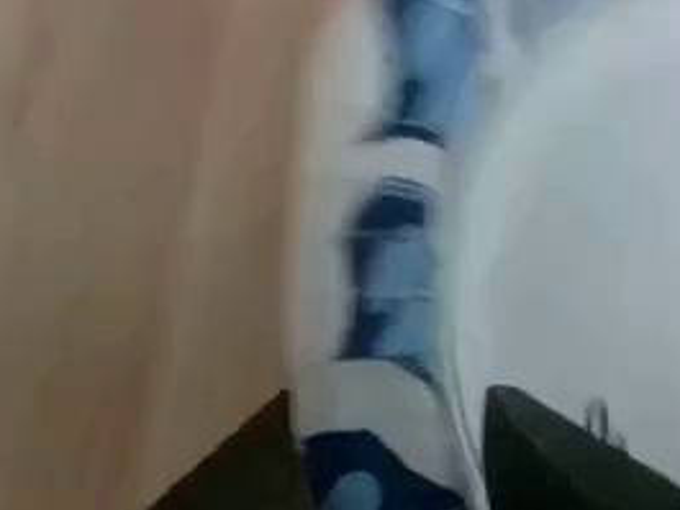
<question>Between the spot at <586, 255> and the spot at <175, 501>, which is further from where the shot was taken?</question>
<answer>The spot at <586, 255></answer>
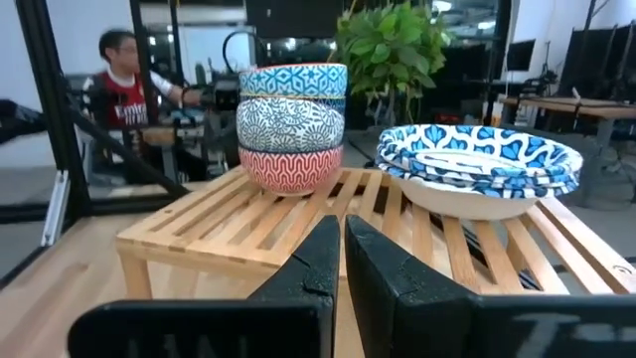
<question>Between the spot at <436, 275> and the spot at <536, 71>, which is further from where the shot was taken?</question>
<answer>The spot at <536, 71></answer>
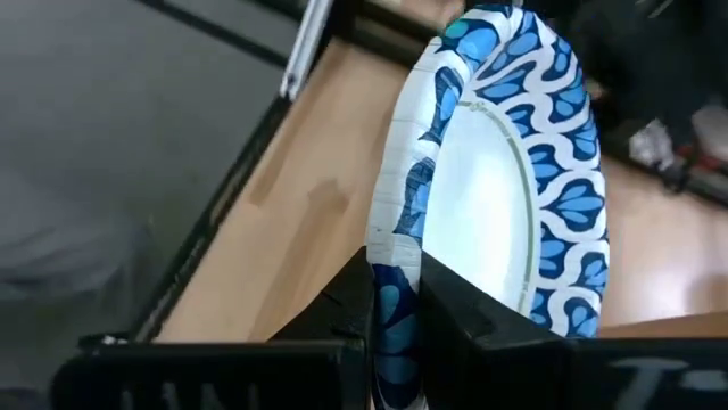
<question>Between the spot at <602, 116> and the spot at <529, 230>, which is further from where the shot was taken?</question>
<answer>The spot at <602, 116></answer>
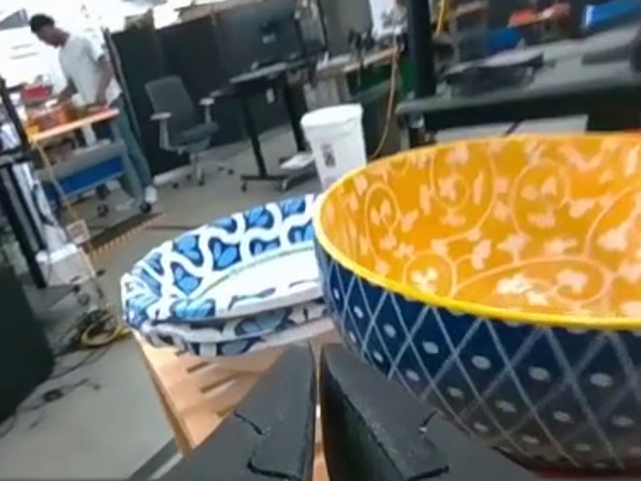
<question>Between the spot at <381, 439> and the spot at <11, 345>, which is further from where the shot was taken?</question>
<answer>The spot at <11, 345></answer>
